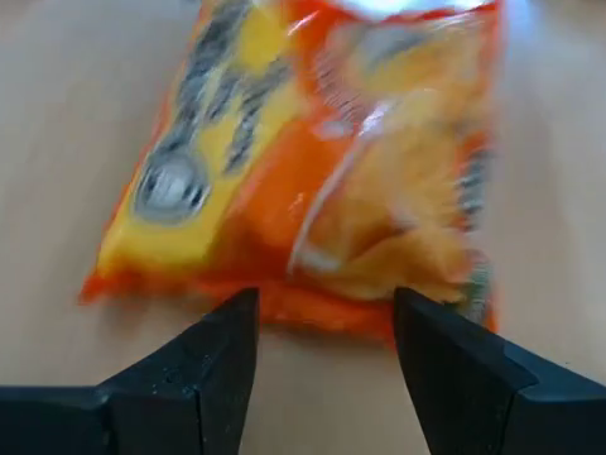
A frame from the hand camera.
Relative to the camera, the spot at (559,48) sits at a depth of 0.236m.
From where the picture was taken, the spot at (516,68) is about 0.215m away.
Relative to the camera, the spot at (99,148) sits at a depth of 0.139m.
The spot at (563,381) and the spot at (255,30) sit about 0.125m from each other.
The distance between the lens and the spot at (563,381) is 0.062m.
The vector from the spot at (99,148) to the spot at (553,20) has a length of 0.267m.
